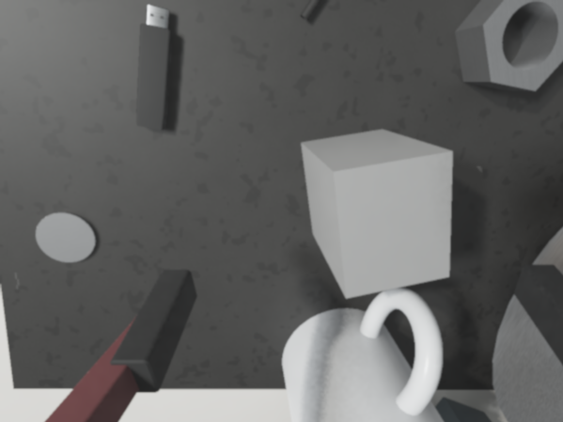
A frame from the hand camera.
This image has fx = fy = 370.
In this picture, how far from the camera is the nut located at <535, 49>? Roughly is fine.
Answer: 16 cm.
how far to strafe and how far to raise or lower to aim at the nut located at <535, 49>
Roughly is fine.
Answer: Right: 8 cm, then up: 6 cm.
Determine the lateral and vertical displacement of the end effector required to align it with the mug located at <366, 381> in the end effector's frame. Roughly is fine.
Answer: Right: 1 cm, then down: 6 cm.
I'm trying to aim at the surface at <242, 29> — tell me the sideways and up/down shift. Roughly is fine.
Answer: Left: 4 cm, then up: 7 cm.
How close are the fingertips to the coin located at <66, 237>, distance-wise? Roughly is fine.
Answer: 13 cm.
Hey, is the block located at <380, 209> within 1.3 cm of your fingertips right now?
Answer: No.
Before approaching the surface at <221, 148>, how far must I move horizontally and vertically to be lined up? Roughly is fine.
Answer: Left: 5 cm, then up: 2 cm.
